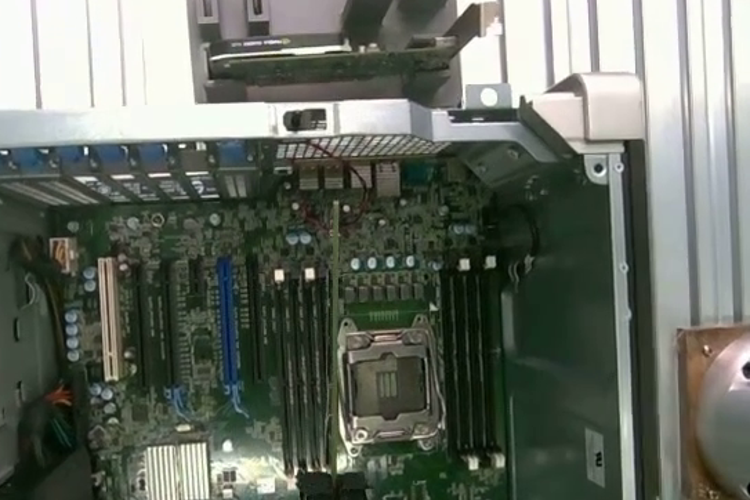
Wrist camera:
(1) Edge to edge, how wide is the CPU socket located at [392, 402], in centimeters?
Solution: 7.2 cm.
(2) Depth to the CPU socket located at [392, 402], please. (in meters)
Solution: 0.406 m.
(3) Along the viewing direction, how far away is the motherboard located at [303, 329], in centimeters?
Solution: 40.1 cm.
